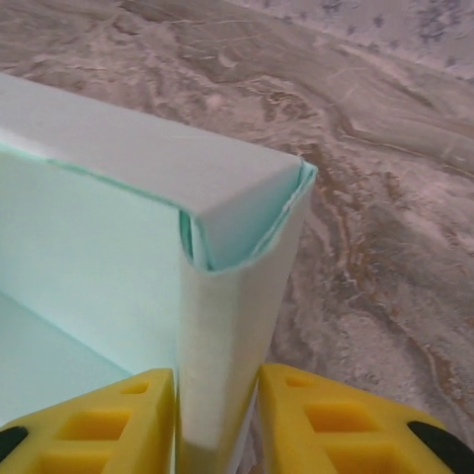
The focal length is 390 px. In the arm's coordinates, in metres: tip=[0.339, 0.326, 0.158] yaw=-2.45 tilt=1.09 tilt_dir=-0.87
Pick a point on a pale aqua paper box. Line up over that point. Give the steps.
Pale aqua paper box: at (92, 256)
Spot straight below the gripper: (216, 383)
Error right in the picture ≈ -0.047 m
Error up in the picture ≈ 0.057 m
Picture right, in the arm's axes = (cos(yaw), sin(yaw)) = (cos(-2.45), sin(-2.45)) = (-0.770, -0.638)
Picture up, in the arm's axes = (-sin(yaw), cos(yaw)) = (0.638, -0.770)
Move = error right · picture right + error up · picture up = -0.047 · (-0.770, -0.638) + 0.057 · (0.638, -0.770) = (0.073, -0.014) m
Goal = tip + move = (0.339, 0.326) + (0.073, -0.014) = (0.412, 0.312) m
Distance to move = √(0.073² + (-0.014)²) = 0.074 m
Lined up to begin with (within 0.02 m)? 0.074 ≥ 0.02, so no
